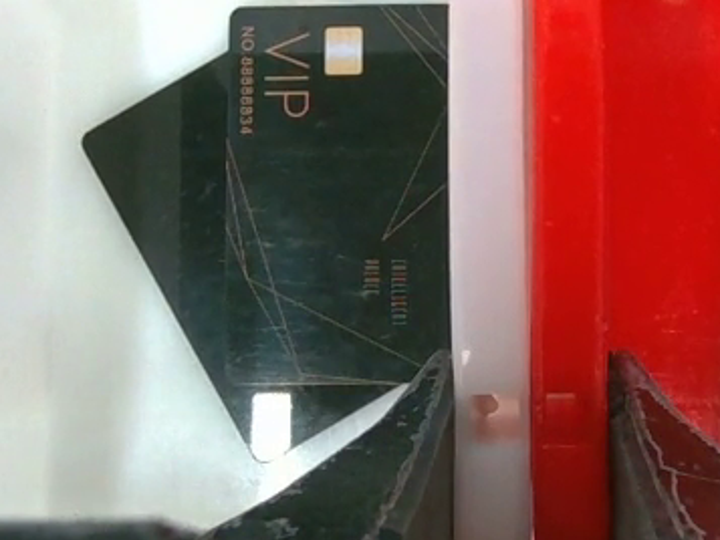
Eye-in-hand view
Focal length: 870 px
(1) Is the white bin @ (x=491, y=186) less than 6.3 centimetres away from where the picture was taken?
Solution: Nope.
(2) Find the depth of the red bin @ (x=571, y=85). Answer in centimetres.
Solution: Its depth is about 11.4 centimetres.
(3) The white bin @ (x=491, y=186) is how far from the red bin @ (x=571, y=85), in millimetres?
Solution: About 17 millimetres apart.
